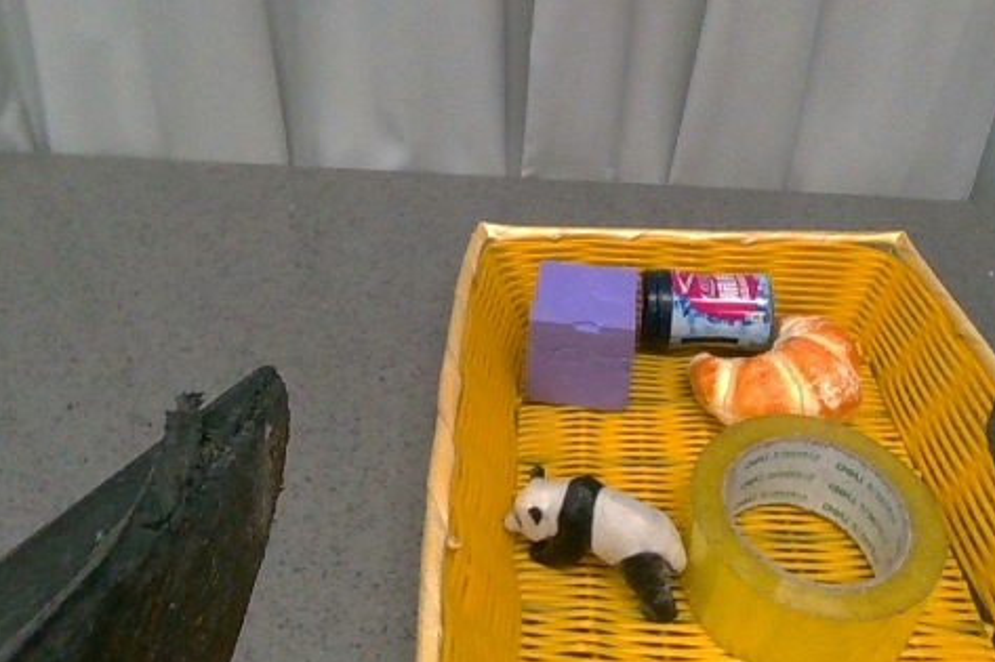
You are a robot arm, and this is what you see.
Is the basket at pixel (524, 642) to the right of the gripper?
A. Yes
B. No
B
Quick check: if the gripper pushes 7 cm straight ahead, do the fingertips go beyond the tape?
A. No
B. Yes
A
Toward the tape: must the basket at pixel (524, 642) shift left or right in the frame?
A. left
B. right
B
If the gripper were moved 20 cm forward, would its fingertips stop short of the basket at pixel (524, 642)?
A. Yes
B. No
B
